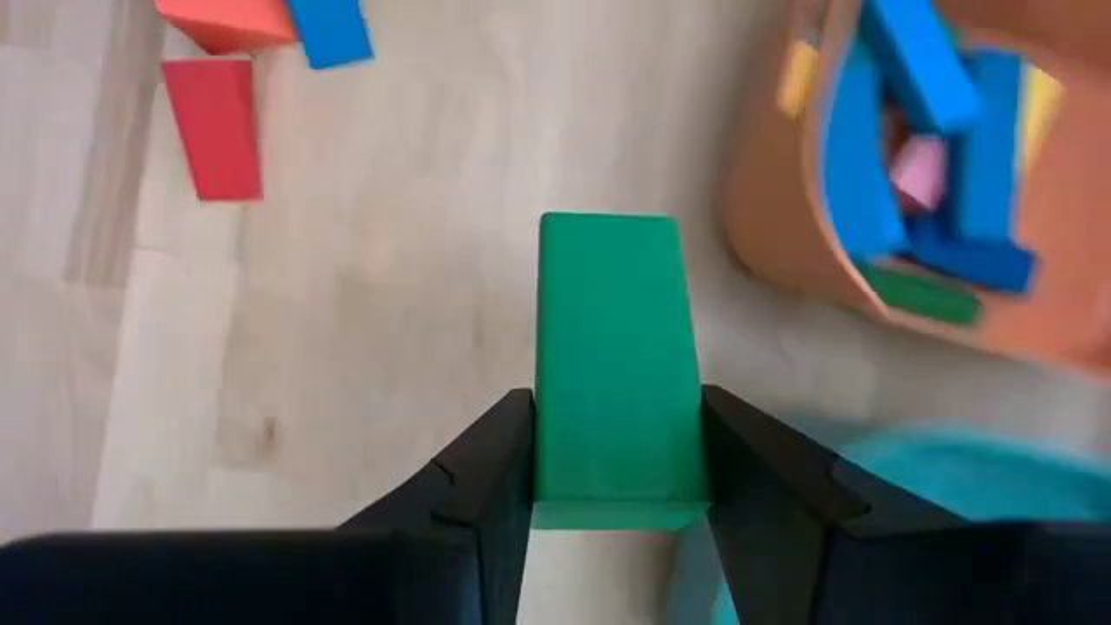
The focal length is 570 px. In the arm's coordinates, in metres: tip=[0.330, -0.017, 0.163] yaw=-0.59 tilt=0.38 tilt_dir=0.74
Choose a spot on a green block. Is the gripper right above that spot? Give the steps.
Green block: at (611, 361)
Where the gripper would land: (615, 411)
Error right in the picture ~ -0.002 m
Error up in the picture ~ 0.010 m
Picture right, in the arm's axes = (cos(yaw), sin(yaw)) = (cos(-0.59), sin(-0.59)) = (0.831, -0.556)
Picture up, in the arm's axes = (-sin(yaw), cos(yaw)) = (0.556, 0.831)
Move = error right * picture right + error up * picture up = -0.002 * (0.831, -0.556) + 0.010 * (0.556, 0.831) = (0.004, 0.009) m
New position = tip + move = (0.330, -0.017) + (0.004, 0.009) = (0.334, -0.008) m
Length of the move = sqrt(0.004**2 + 0.009**2) = 0.010 m
Lined up (within 0.02 m)? 0.010 < 0.02, so yes
